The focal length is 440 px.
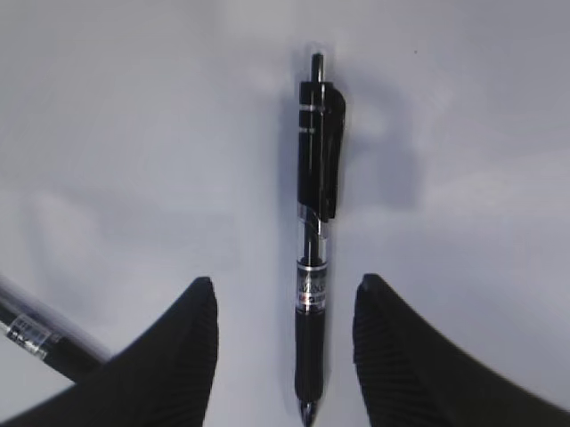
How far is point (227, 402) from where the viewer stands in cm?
19.4

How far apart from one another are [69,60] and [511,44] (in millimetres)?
155

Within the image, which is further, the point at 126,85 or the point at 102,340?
the point at 102,340

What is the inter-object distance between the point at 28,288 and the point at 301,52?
15.2 cm

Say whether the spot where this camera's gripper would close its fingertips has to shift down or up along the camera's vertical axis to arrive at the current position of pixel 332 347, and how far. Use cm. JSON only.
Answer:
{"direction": "down", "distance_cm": 3.7}

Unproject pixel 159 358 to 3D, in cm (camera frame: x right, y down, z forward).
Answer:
(-2.3, 2.9, 7.8)

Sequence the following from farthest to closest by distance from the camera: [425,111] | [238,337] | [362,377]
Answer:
1. [238,337]
2. [425,111]
3. [362,377]

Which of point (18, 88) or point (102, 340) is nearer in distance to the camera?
point (18, 88)

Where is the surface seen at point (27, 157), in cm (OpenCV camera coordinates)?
(-10.3, -1.5, 17.5)

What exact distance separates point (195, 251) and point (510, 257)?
0.394 ft

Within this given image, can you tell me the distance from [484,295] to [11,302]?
19.5 centimetres

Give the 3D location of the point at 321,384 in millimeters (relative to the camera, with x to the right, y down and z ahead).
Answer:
(14, 76, 178)

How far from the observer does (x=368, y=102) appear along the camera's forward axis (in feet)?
0.505

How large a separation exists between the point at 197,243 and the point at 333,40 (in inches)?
3.64

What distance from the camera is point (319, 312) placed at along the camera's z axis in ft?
0.550

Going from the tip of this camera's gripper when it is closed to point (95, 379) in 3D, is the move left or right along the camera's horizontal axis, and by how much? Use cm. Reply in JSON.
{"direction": "left", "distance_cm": 3.0}

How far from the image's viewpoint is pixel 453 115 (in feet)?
0.497

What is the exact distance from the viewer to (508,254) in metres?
0.162

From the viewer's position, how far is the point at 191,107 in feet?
0.530

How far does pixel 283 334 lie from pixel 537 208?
0.108 meters

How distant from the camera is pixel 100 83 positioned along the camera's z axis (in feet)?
0.536

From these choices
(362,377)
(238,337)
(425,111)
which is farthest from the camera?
(238,337)

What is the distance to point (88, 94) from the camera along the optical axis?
0.541 feet

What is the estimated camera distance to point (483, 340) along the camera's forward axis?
0.564 feet

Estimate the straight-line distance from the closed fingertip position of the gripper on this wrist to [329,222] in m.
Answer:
0.051

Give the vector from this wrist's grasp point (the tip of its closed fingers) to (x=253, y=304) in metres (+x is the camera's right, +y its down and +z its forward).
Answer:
(-0.013, 0.019, 0.059)

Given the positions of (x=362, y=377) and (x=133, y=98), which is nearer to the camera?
(x=362, y=377)
